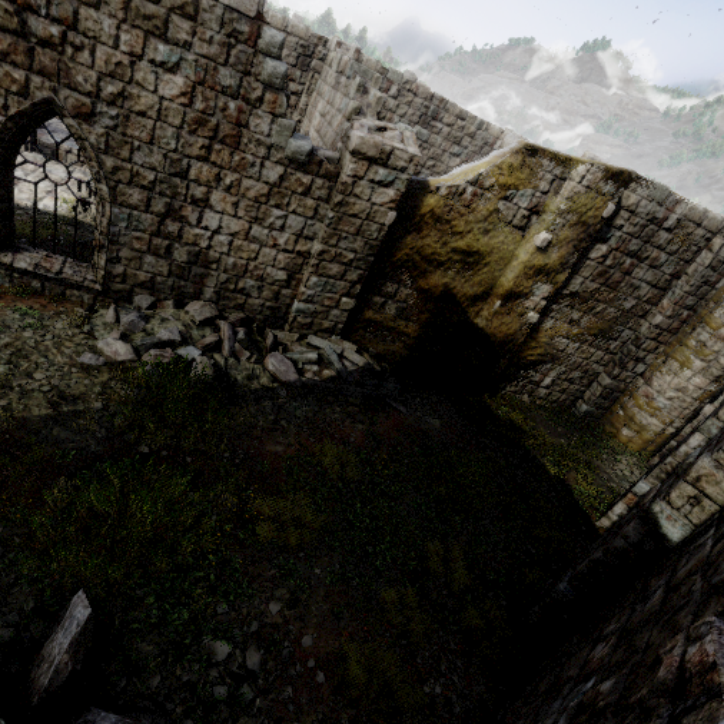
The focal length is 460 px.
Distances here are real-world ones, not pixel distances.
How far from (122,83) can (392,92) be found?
1214 cm

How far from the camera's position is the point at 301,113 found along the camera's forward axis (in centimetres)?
1682

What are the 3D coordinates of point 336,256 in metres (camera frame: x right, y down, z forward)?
(-0.58, -2.26, 9.99)

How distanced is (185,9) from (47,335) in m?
6.01

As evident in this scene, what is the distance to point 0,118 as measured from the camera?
757cm

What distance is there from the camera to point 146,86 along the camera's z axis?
7804 mm

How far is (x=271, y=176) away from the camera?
9.02 metres

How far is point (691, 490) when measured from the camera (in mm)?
5087

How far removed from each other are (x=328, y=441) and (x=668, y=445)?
33.6ft

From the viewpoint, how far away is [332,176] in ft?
30.4

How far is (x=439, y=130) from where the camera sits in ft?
61.0

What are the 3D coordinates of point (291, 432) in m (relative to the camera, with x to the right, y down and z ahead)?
(-1.37, 1.35, 8.53)

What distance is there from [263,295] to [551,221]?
6658 millimetres

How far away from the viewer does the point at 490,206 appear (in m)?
10.3

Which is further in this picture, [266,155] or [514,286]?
[514,286]

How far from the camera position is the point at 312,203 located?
9480mm

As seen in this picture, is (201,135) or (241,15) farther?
(201,135)

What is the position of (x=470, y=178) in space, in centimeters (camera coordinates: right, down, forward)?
(221, -383, 991)

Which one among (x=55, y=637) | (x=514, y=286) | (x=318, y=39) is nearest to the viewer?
(x=55, y=637)

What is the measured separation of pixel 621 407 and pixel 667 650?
1402cm

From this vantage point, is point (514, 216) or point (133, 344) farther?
point (514, 216)

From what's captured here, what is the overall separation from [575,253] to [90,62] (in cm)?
1050

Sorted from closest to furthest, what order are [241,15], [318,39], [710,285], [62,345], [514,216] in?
1. [241,15]
2. [62,345]
3. [514,216]
4. [710,285]
5. [318,39]
